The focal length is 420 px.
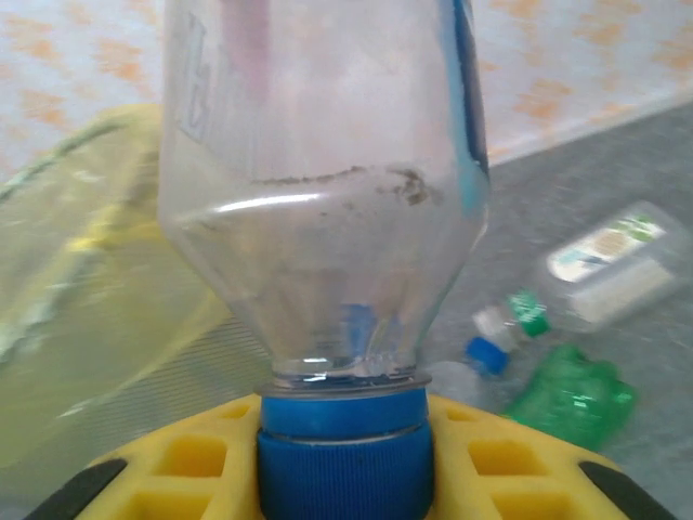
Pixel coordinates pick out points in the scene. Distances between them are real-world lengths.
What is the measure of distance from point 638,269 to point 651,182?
0.496 feet

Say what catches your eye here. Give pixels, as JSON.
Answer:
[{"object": "clear plastic bottle", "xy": [326, 163]}]

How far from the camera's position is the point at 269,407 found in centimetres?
6.9

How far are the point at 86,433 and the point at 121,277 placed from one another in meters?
0.087

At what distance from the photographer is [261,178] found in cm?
5.8

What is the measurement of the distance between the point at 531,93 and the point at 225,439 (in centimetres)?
52.4

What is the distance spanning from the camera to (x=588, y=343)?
1.113 ft

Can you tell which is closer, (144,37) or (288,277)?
(288,277)

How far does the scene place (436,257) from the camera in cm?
6.5

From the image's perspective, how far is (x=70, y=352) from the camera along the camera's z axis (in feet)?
0.592

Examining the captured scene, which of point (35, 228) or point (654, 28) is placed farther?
point (654, 28)

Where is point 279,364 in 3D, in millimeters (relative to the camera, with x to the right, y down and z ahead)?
(-12, 18, 69)

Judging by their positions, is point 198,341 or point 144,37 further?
point 144,37

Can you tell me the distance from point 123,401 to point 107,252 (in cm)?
7.7

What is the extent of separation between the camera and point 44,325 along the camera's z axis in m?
0.174

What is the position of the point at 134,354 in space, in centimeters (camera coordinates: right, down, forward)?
(-10.1, 4.6, 19.7)

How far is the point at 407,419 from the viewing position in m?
0.067

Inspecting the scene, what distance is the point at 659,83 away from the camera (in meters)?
0.469
